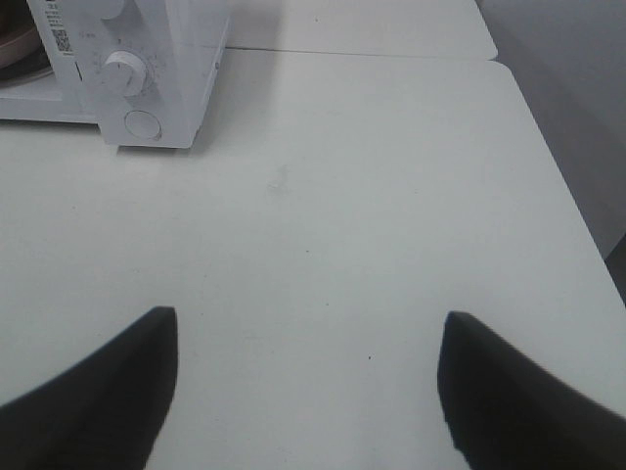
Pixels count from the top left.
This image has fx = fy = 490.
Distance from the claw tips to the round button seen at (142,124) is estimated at forty-three centimetres.
